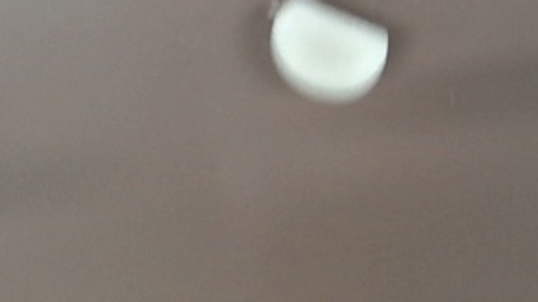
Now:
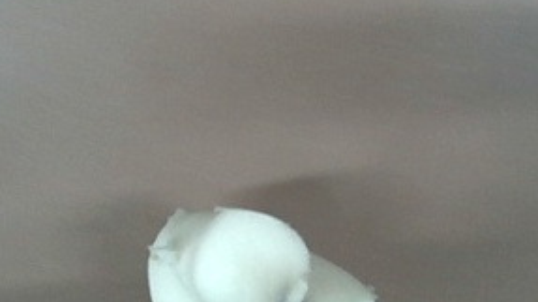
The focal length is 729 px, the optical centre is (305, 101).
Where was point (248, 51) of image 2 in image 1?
out of view
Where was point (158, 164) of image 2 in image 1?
out of view
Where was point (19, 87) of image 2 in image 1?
out of view
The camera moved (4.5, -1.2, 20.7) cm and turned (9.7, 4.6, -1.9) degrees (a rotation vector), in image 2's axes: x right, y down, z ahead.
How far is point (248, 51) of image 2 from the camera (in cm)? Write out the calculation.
Match in image 1: out of view, so can't triangulate
Estimated depth ≈ 20.1 cm
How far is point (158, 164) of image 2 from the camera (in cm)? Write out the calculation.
Match in image 1: out of view, so can't triangulate
Estimated depth ≈ 20.1 cm
